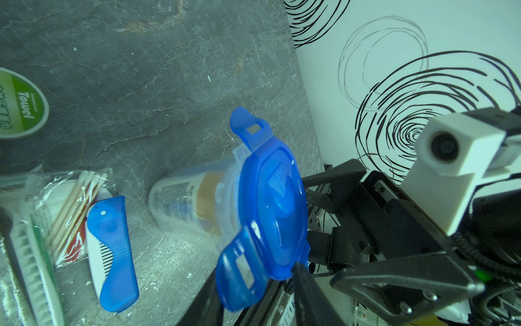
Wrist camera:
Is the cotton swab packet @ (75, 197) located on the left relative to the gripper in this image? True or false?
True

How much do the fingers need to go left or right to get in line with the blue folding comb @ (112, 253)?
13.1 cm left

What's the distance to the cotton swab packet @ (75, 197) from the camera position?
~14.9 cm

